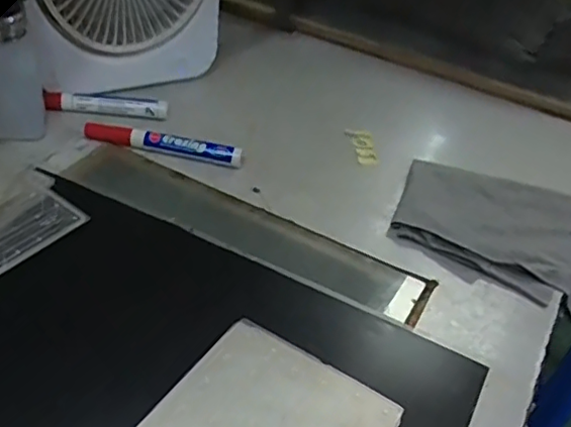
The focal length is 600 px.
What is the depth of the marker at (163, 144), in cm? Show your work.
Edge pixels: (83, 129), (241, 158)
True size across the view ~ 14.1 cm
Apparent size = sqrt((241 - 83)**2 + (158 - 129)**2) = 161 px
Distance = focal length * true size / apparent size = 600 * 14.1 / 161 = 52.5 cm
